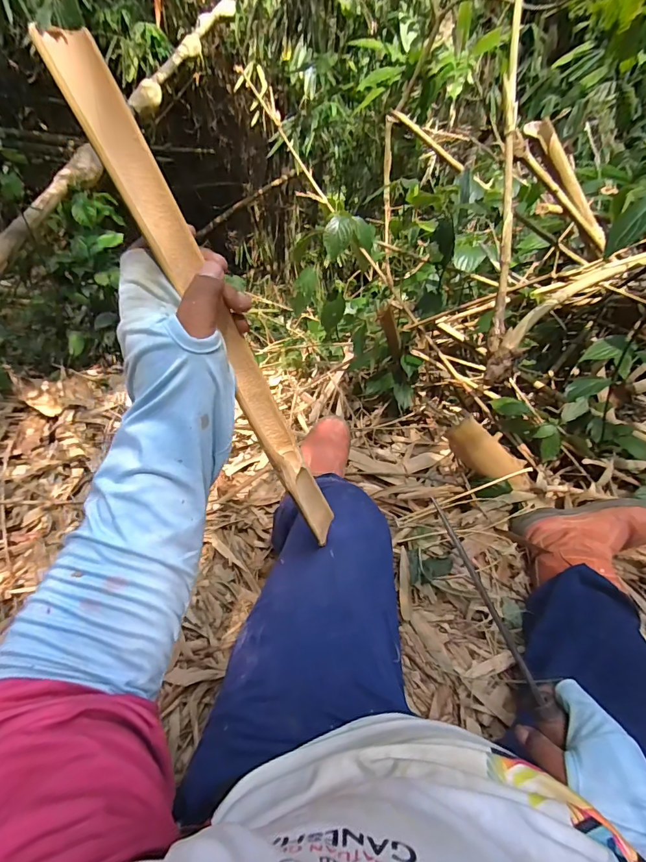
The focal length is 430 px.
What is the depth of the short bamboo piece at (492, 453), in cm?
90.9
